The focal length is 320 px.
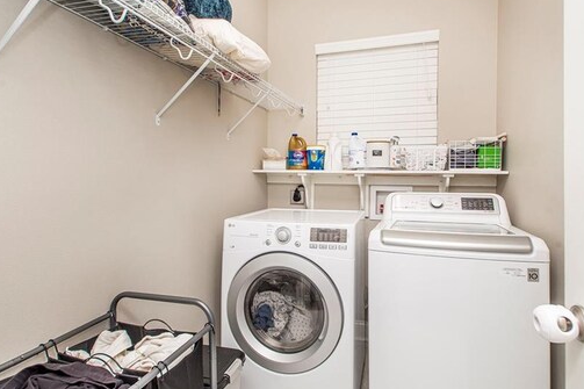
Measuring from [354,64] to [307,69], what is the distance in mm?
364

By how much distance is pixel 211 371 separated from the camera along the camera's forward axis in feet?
3.59

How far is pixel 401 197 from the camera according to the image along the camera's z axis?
1.85 metres

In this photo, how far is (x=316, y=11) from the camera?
7.76 feet

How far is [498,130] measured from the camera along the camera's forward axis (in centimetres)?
199

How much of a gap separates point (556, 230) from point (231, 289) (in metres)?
1.44

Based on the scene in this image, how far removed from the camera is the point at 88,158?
109 centimetres

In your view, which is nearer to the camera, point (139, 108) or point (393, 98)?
point (139, 108)

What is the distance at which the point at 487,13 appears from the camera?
200cm

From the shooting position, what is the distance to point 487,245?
48.9 inches

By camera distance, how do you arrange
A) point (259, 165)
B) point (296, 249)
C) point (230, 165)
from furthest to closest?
point (259, 165), point (230, 165), point (296, 249)

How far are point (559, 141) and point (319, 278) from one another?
3.69 feet

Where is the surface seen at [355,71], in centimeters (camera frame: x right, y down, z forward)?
(48, -92, 231)

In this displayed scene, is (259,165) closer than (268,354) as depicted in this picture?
No

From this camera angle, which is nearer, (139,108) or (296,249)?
(139,108)

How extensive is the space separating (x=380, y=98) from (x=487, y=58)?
0.72m

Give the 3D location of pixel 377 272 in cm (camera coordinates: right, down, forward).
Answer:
(38, 33, 139)

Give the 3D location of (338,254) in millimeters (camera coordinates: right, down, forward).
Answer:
(218, 277, 1484)

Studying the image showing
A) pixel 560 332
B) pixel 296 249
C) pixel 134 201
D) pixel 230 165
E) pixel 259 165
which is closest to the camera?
pixel 560 332

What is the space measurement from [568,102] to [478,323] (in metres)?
0.98

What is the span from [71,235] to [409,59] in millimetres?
2192

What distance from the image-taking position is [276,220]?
168 cm

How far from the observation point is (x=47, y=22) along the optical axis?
0.93m
